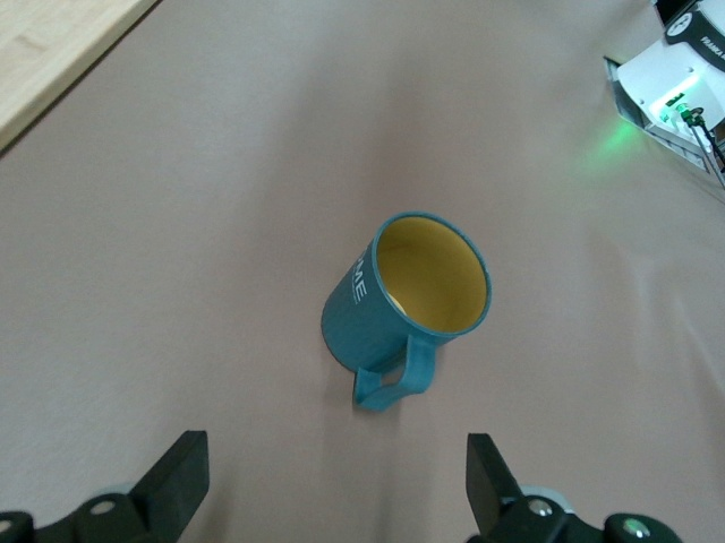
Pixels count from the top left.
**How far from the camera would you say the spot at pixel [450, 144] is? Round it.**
That's 49 cm.

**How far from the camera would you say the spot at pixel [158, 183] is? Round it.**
That's 31 cm.

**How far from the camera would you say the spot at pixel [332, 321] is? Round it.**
That's 29 cm.

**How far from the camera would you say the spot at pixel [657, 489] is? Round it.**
That's 38 cm.

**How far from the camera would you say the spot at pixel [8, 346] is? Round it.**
That's 23 cm.

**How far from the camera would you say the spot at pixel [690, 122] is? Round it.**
That's 77 cm.

